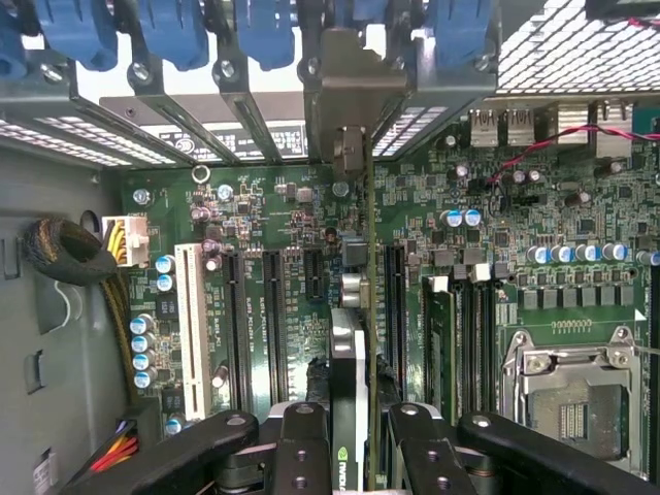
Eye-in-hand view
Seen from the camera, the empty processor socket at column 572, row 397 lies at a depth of 8.5 in.
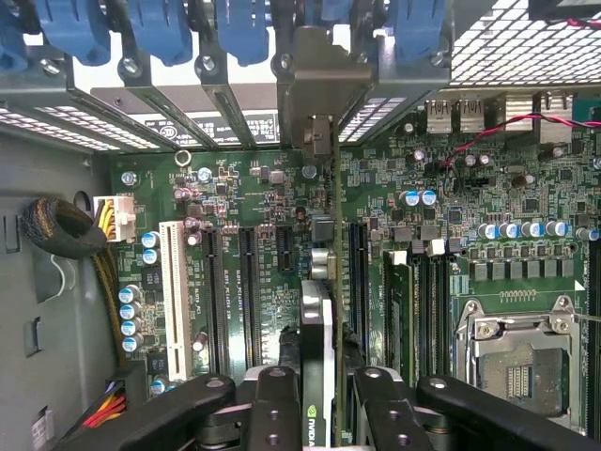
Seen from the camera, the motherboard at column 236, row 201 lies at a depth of 8.2 in.
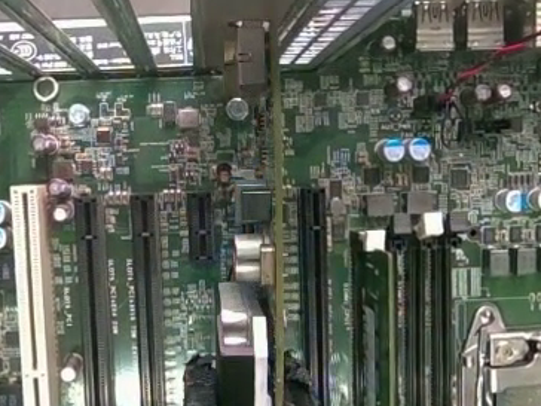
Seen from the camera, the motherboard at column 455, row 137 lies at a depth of 8.9 in.
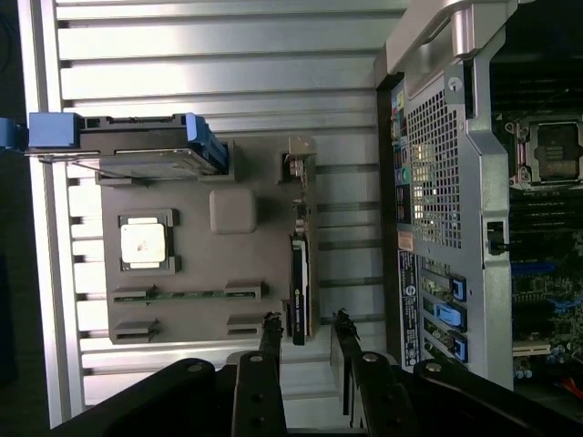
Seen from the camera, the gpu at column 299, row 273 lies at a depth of 11.6 in.
